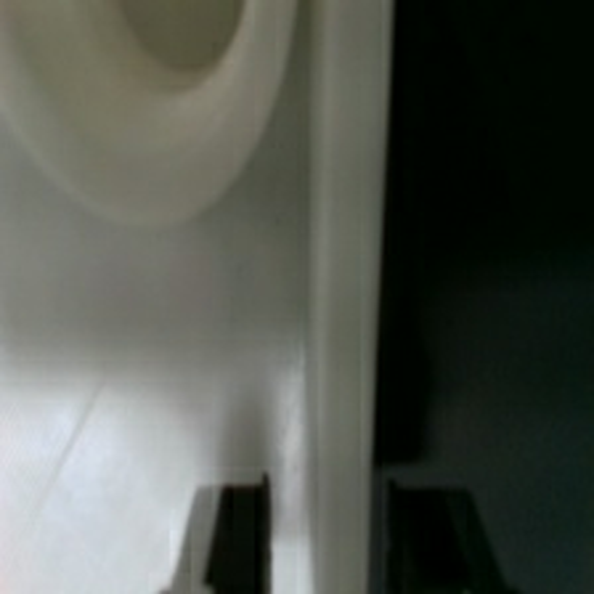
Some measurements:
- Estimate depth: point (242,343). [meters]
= 0.084
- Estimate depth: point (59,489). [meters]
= 0.090
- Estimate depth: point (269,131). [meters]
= 0.075
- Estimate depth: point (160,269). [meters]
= 0.080
